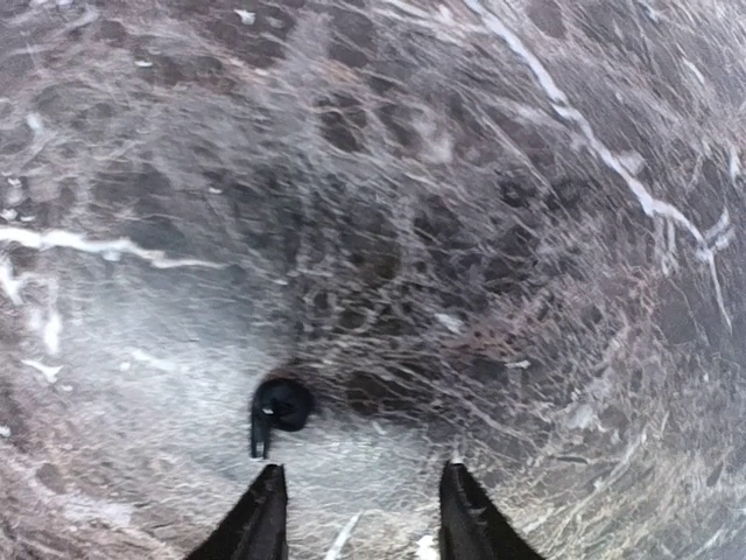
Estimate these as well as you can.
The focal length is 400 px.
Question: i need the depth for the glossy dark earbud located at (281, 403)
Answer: About 11.7 cm

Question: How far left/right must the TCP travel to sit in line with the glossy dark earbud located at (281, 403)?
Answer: Left by 2.5 cm

